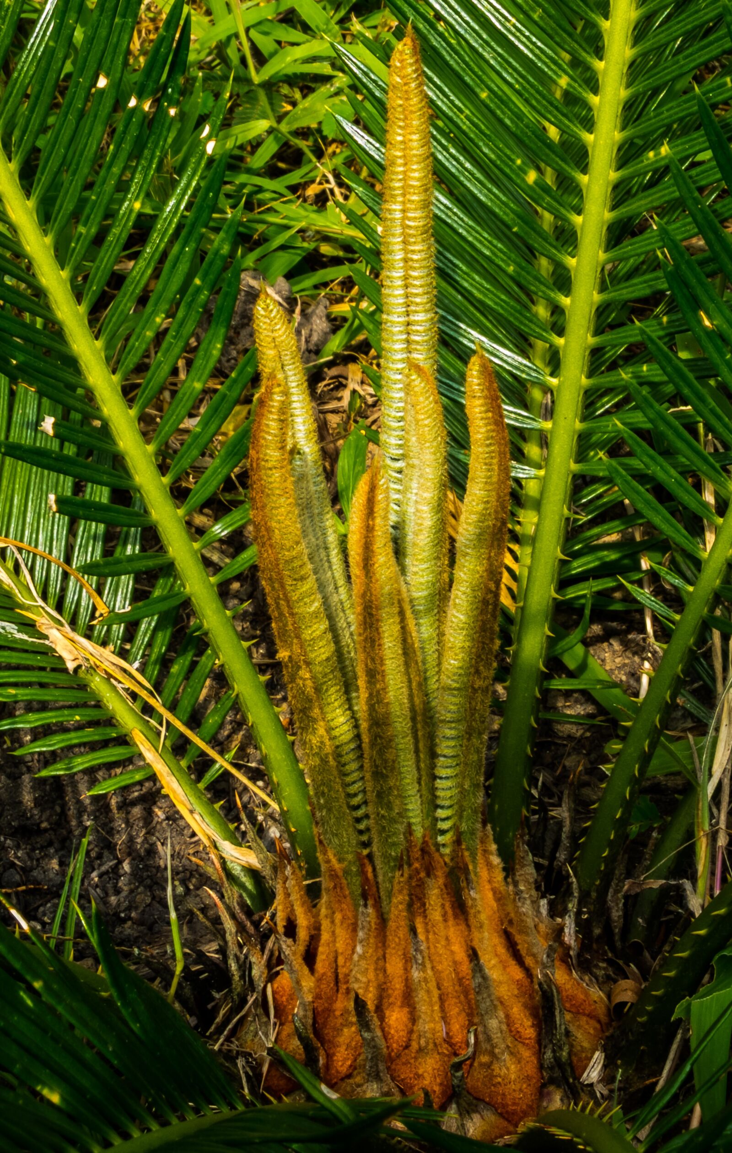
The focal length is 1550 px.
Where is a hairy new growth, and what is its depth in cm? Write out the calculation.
Location: (406, 257)
Opposite edges: (399, 537), (409, 29)
Size in the image = √((409 − 399)² + (537 − 29)²) = 508 px
Physical size ≈ 22.9 cm
Distance = focal length × physical size ÷ size in the image = 1550 × 22.9 ÷ 508 = 69.9 cm
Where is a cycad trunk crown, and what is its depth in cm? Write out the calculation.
Location: (395, 708)
Opposite edges: (404, 38), (420, 1087)
Size in the image = √((420 − 404)² + (1087 − 38)²) = 1049 px
Physical size ≈ 48.1 cm
Distance = focal length × physical size ÷ size in the image = 1550 × 48.1 ÷ 1049 = 71.1 cm
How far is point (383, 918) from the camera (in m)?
0.726
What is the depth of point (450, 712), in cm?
72.1
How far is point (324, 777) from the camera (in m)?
0.728
